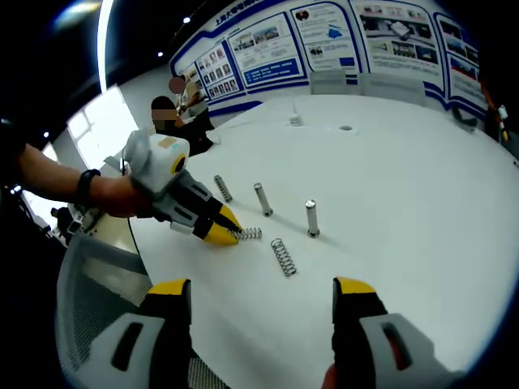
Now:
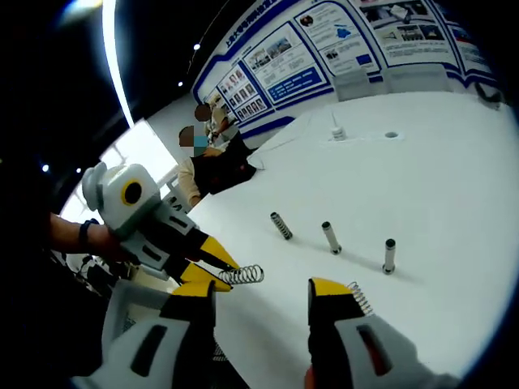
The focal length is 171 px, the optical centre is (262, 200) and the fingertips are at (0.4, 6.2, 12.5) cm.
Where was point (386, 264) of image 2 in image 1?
[310, 228]
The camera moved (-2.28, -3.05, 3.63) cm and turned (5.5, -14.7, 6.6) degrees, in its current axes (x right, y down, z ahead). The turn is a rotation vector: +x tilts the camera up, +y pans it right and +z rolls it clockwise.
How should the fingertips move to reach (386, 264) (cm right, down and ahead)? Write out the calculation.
Match in image 1: (310, 228)
Lens distortion: too large to triangulate
Depth by eye ≈ 14.5 cm
Right of the camera ≈ 14.0 cm
Down from the camera ≈ 7.2 cm
Offset = (right, down, depth) - fingertips = (14.0, 7.2, 14.5) - (0.4, 6.2, 12.5) = (13.6, 1.0, 2.0) cm
Is that point where the fingertips would close? no
